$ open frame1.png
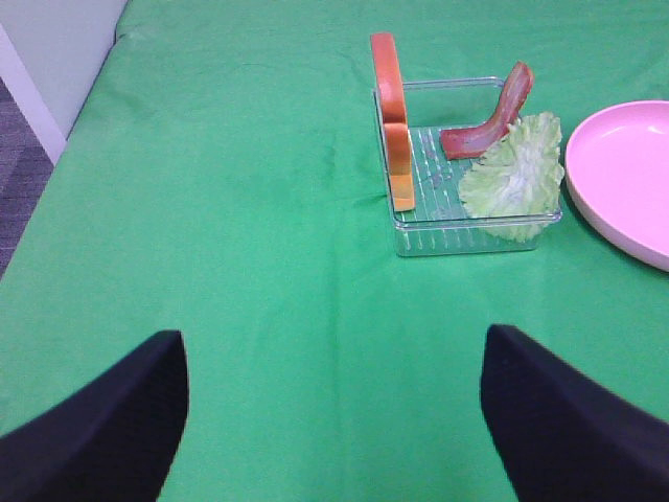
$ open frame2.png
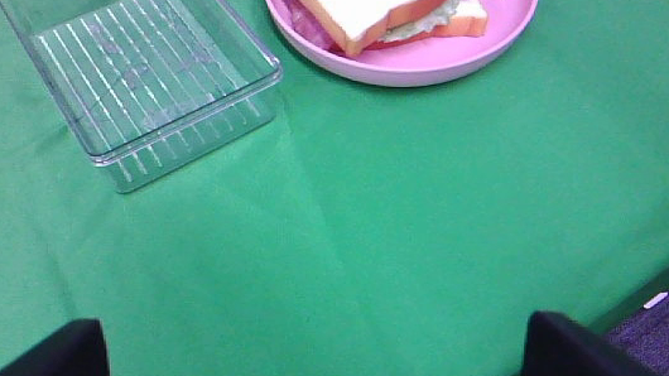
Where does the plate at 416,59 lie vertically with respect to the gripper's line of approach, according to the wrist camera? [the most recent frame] 0.3 cm up
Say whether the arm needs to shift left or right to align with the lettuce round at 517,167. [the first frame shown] Right
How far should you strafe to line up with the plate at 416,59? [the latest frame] 8.3 cm right
